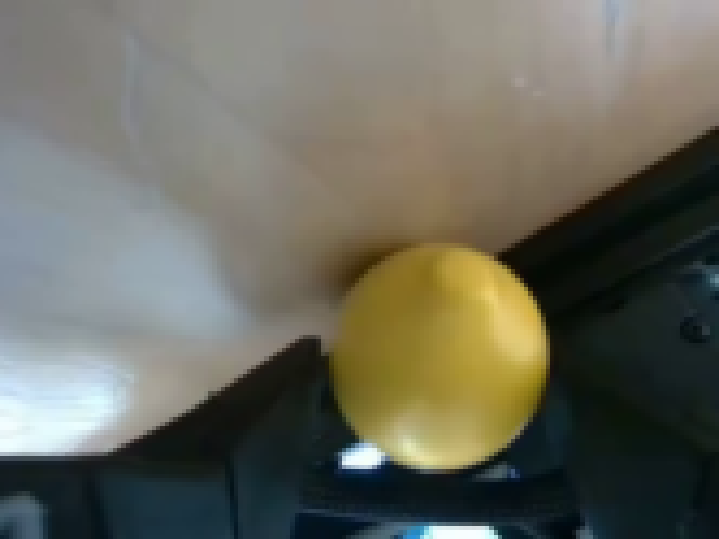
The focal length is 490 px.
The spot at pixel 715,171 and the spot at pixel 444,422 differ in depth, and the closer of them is the spot at pixel 444,422.
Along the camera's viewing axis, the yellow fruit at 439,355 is 0.081 m out.
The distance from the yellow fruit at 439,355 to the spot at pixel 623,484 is 0.034 m.
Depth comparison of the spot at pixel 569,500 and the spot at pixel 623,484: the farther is the spot at pixel 569,500.
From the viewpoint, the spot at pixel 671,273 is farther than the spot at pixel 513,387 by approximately 0.038 m.
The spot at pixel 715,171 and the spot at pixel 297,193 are 0.100 m apart.
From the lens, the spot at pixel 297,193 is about 0.078 m away.
